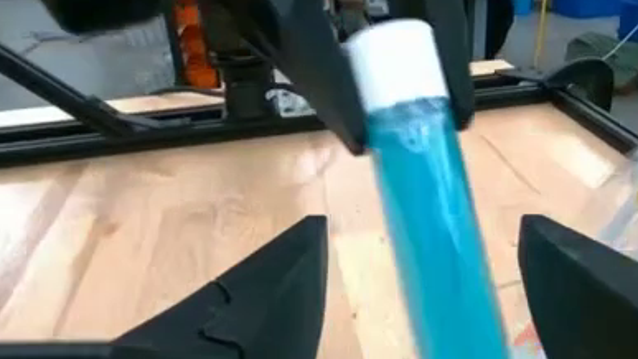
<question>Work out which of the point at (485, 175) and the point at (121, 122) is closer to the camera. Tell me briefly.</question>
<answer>That's the point at (485, 175).</answer>
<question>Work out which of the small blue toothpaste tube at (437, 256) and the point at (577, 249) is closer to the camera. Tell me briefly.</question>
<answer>That's the point at (577, 249).</answer>
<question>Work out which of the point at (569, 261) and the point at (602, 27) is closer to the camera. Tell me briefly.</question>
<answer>That's the point at (569, 261).</answer>
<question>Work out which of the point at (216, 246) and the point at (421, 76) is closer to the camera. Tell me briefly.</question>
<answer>That's the point at (421, 76).</answer>
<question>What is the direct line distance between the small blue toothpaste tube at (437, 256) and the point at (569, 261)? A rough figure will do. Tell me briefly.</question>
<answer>Estimated: 35 millimeters.</answer>
